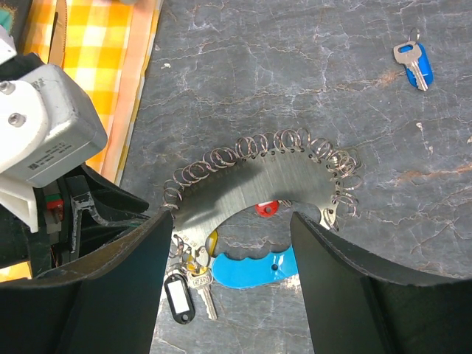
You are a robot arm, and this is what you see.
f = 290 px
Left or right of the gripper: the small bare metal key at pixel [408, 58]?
right
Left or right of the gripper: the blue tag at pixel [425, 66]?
right
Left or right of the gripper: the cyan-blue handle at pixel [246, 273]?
right
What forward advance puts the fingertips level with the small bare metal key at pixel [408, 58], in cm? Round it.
approximately 19 centimeters
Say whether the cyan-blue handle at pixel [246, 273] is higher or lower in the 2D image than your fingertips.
lower
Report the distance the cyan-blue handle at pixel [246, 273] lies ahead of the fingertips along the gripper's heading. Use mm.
approximately 26 millimeters
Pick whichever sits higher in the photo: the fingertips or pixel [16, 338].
the fingertips
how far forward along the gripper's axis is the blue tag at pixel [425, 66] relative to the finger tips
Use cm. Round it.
approximately 18 centimeters
